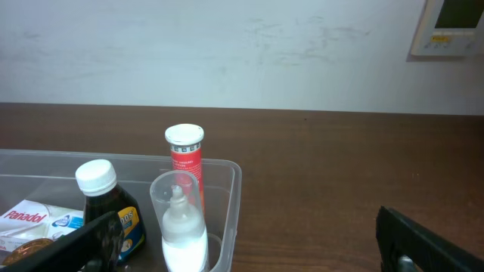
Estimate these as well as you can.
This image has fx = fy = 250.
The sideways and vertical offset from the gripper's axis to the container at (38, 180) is 24.8cm to the left and 10.3cm down.
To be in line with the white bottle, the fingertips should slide 3.6cm to the left.
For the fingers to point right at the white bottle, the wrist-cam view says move down.
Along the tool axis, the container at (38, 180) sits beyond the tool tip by 17.4cm.
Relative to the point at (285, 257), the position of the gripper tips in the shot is higher.
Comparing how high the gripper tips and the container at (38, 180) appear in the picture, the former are lower.
